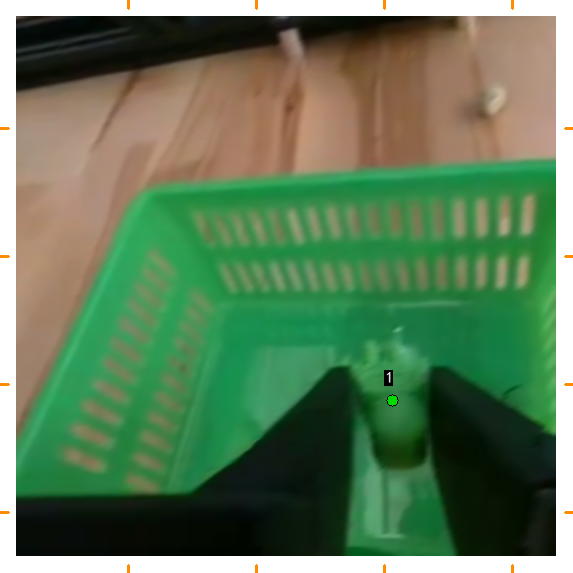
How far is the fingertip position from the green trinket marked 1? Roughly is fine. 1 cm
